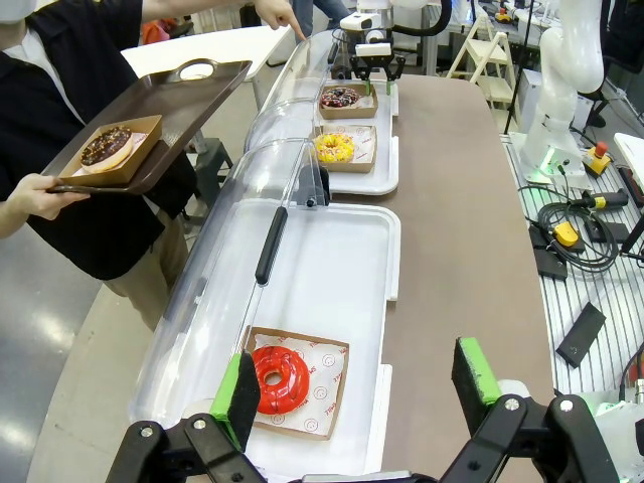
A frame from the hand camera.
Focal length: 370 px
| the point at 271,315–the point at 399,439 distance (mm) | 253 |
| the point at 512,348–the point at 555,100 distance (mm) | 664 |
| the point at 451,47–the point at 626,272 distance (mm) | 2464 |
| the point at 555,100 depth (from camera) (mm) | 736 |
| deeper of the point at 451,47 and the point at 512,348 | point at 451,47 |
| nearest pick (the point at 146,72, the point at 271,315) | point at 271,315 |
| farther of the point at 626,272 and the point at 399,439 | point at 626,272 |
